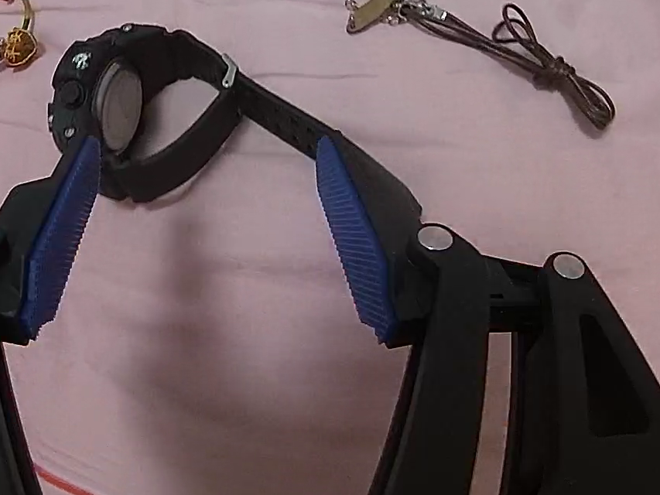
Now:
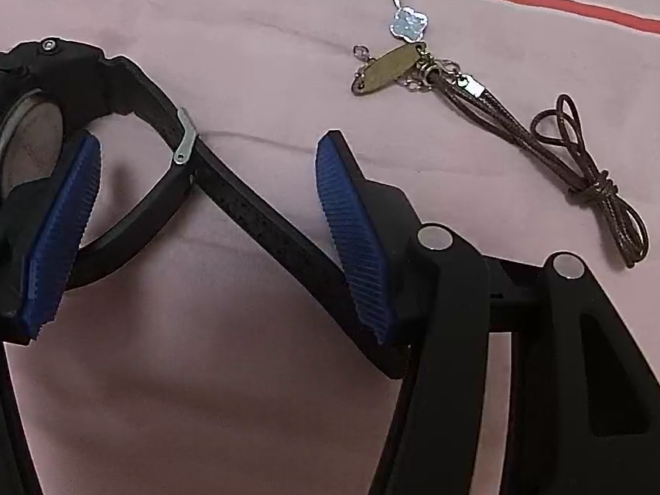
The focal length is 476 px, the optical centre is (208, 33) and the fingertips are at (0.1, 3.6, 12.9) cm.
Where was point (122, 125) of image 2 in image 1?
[183, 87]
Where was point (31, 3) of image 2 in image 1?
[105, 15]
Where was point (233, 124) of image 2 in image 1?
[264, 67]
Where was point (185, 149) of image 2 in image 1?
[229, 77]
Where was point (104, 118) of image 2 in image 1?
[171, 85]
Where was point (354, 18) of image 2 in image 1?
out of view
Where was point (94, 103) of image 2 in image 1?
[163, 68]
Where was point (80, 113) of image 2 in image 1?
[154, 78]
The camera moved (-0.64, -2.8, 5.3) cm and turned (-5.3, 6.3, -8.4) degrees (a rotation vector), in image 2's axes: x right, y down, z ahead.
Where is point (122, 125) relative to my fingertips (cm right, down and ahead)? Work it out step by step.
Match in image 1: (183, 87)
Lens distortion: small
With the camera's turn undone = (183, 87) rotated by (5.3, -6.3, 8.4) degrees = (126, 35)
Shift in y = 35 − 125 = -90 px
Pixels from centre = 35 − 33 = 2 px
Depth = (focal length × move down − pixels from centre × move ahead) / shift = (476 × (-2.8) − 2 × 5.3) / (-90) = (-1332.8 − 10.6) / (-90) = -1343.4 / (-90) = 14.9 cm
Right of the camera = (x − centre x) × depth / focal length = (122 − 208) × 14.9 / 476 = -2.7 cm
Down from the camera = (y − centre y) × depth / focal length = (125 − 33) × 14.9 / 476 = 2.9 cm
Offset = (right, down, depth) − fingertips = (-2.7, 2.9, 14.9) − (0.1, 3.6, 12.9) = (-2.8, -0.7, 2.0) cm
Is that point where the fingertips would close? no
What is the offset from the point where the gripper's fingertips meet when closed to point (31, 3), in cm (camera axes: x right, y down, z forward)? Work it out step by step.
Match in image 1: (105, 15)
Lens distortion: small
With the camera's turn undone = (105, 15) rotated by (5.3, -6.3, 8.4) degrees = (55, -50)
Shift in y = -50 − 3 = -53 px
Pixels from centre = -50 − 33 = -83 px
Depth = (focal length × move down − pixels from centre × move ahead) / shift = (476 × (-2.8) − (-83) × 5.3) / (-53) = (-1332.8 − (-439.9)) / (-53) = -892.9 / (-53) = 16.8 cm
Right of the camera ≈ -6.6 cm
Down from the camera ≈ -1.1 cm
Offset = (right, down, depth) − fingertips = (-6.6, -1.1, 16.8) − (0.1, 3.6, 12.9) = (-6.7, -4.7, 3.9) cm
Is that point where the fingertips would close? no
